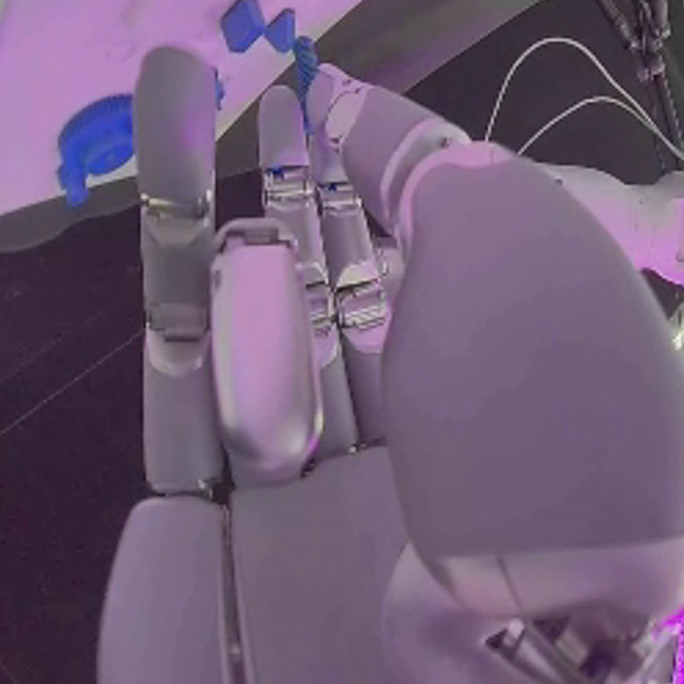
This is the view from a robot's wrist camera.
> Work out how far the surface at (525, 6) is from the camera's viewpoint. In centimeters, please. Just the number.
45.1
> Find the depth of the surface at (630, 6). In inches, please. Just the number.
16.3
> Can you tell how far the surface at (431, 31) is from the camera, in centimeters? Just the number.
38.4
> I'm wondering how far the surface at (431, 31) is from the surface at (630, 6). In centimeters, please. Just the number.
45.0
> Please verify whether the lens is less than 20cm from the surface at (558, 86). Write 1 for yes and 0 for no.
0
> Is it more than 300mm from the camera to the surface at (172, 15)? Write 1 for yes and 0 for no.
0
